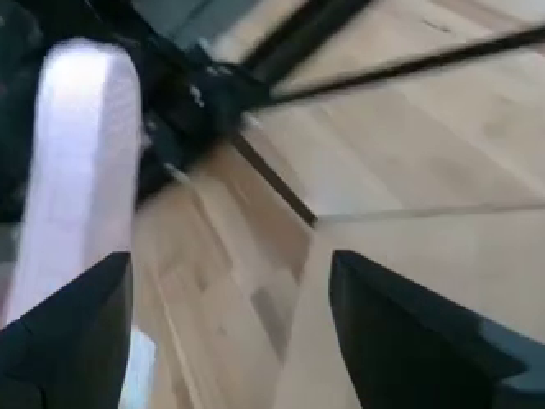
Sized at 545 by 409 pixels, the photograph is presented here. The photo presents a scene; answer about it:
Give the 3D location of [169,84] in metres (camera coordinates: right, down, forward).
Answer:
(-0.118, -0.137, 0.593)

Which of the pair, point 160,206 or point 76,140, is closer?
point 76,140

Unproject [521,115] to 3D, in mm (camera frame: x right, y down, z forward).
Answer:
(185, -68, 433)

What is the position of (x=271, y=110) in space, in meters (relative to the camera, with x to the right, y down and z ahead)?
(-0.003, -0.106, 0.605)

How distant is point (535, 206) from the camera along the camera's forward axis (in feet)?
1.127

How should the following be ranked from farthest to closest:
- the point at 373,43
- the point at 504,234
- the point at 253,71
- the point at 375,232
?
the point at 253,71, the point at 373,43, the point at 375,232, the point at 504,234

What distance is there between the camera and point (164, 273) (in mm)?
558

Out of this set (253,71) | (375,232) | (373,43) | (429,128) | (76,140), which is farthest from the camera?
(253,71)

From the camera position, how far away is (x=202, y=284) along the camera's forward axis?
51.8cm

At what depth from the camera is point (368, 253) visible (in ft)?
1.259

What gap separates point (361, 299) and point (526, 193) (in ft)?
1.125

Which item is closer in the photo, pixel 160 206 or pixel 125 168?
pixel 125 168

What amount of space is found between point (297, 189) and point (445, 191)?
13.8cm

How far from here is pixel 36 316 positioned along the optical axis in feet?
0.231

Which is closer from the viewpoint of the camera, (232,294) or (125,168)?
(125,168)

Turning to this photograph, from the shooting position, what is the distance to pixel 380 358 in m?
0.089

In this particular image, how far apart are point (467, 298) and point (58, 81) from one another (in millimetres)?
261

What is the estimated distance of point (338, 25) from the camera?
613 mm

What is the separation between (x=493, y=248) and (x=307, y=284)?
0.122m

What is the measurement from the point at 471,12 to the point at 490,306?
0.311 metres

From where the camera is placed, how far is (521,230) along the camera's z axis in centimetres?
34.0

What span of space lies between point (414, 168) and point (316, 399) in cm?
20.9

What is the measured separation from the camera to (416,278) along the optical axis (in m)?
0.357
